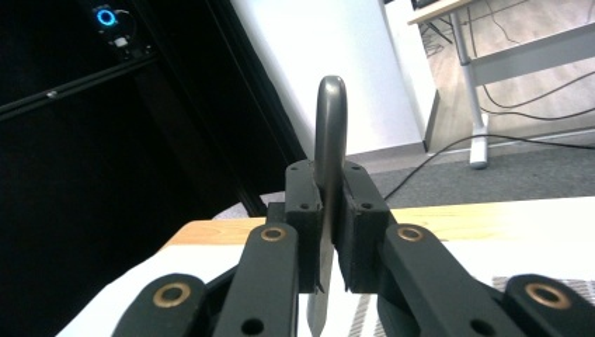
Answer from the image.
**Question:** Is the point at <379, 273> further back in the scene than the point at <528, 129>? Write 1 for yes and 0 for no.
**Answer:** 0

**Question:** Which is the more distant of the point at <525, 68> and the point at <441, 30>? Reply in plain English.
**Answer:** The point at <441, 30> is further away.

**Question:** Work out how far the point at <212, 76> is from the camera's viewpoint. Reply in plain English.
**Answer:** 1.41 m or so.

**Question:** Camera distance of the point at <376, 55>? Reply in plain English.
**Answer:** Approximately 1.54 m.

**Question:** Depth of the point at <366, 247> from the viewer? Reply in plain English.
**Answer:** It's roughly 0.08 m from the lens.

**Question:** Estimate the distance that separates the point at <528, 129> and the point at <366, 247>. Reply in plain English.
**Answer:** roughly 1.77 m

